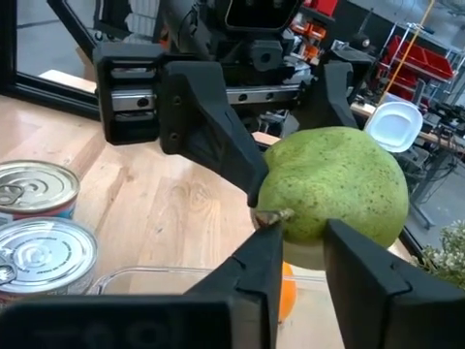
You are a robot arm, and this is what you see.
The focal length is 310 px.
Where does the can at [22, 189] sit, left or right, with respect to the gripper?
Left.
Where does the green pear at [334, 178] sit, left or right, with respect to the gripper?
Right.
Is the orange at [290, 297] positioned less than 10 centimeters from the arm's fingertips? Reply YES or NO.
NO.
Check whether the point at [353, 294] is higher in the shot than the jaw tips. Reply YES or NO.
NO.
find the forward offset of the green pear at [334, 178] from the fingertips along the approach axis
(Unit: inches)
0.7 inches.
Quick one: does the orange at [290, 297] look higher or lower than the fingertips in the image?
Lower.
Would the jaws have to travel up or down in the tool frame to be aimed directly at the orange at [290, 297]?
Down.
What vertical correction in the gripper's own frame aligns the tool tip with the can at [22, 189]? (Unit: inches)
Down: 2.3 inches.
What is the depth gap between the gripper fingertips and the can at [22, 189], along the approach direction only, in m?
0.175 meters.
